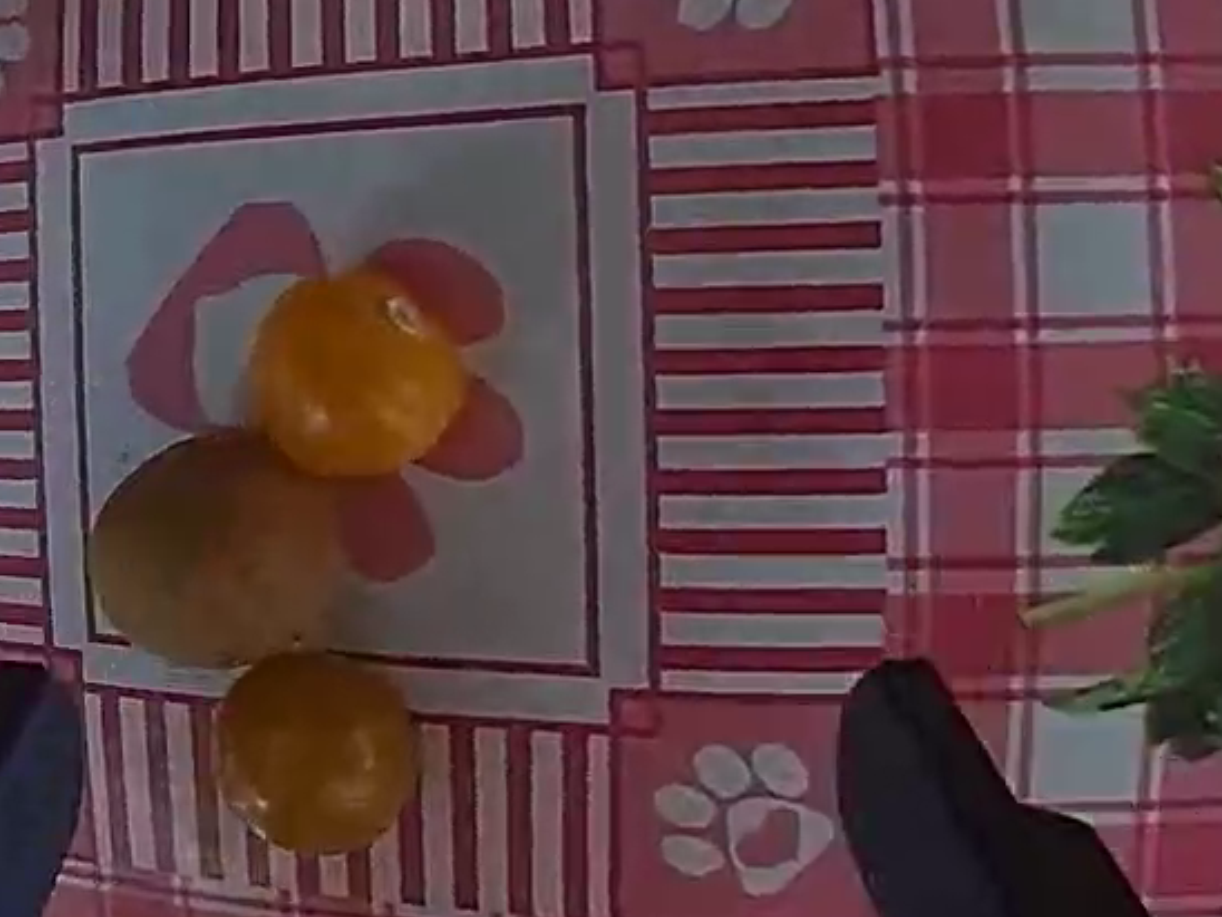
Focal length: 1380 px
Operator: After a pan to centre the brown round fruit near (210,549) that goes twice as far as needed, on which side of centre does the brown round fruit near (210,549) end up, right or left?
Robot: Right
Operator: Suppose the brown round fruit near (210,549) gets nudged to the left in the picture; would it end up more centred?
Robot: No
